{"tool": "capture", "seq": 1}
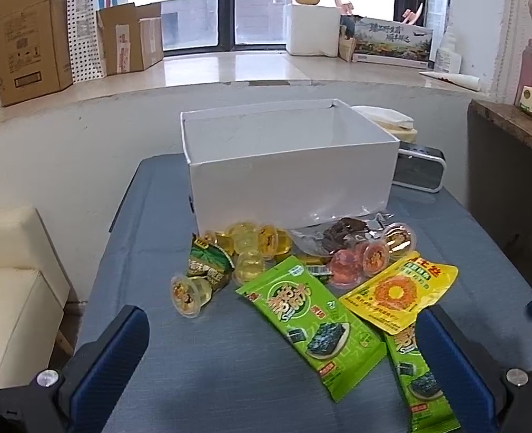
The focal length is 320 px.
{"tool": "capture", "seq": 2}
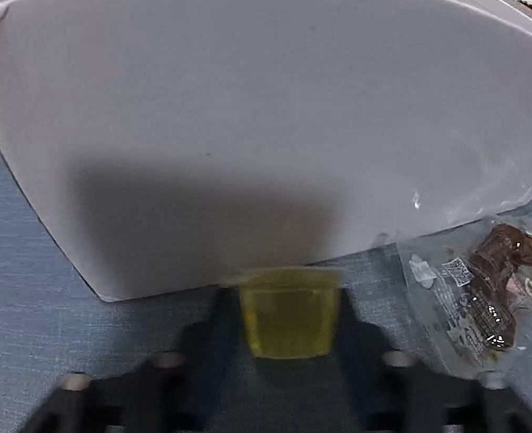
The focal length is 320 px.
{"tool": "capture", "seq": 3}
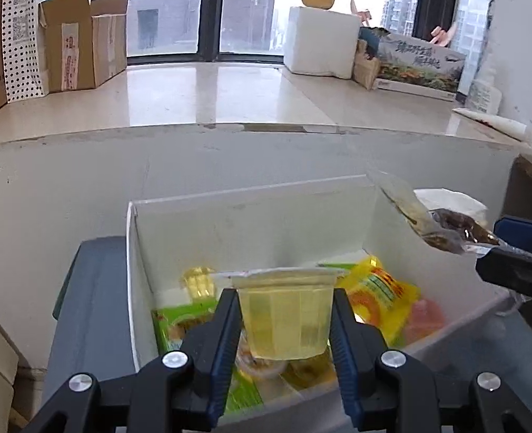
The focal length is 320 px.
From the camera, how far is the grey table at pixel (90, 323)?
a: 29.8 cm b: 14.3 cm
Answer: a: 29.8 cm
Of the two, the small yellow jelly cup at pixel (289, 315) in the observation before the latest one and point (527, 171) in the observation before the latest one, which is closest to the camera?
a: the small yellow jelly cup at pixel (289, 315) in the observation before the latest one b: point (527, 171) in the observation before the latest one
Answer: a: the small yellow jelly cup at pixel (289, 315) in the observation before the latest one
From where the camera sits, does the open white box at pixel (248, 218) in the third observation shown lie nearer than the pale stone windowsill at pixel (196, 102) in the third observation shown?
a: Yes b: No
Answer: a: Yes
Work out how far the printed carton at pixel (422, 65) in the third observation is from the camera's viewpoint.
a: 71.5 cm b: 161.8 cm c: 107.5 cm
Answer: a: 71.5 cm
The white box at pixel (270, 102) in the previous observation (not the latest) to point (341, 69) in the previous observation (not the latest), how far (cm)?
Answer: 1.8 cm
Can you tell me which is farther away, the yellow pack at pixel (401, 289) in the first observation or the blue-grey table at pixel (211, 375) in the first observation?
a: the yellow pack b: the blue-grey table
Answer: a: the yellow pack
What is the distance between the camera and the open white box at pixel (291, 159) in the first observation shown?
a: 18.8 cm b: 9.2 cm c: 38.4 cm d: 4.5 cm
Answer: c: 38.4 cm
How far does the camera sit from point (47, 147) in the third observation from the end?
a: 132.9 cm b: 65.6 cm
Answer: b: 65.6 cm
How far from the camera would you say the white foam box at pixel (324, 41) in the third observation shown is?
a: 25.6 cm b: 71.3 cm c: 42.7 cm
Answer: b: 71.3 cm
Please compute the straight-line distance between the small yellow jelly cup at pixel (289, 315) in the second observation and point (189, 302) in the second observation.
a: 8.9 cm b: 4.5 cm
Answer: b: 4.5 cm
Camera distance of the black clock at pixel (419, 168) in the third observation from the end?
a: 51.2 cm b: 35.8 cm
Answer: a: 51.2 cm
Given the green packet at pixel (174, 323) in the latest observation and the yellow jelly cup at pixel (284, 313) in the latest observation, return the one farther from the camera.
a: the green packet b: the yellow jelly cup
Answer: a: the green packet
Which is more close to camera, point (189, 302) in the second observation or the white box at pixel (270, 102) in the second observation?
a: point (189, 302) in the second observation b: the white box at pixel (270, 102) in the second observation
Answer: b: the white box at pixel (270, 102) in the second observation
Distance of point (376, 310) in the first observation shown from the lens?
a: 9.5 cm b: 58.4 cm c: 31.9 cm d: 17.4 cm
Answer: c: 31.9 cm
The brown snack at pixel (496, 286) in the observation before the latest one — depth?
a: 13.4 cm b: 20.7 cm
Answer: a: 13.4 cm
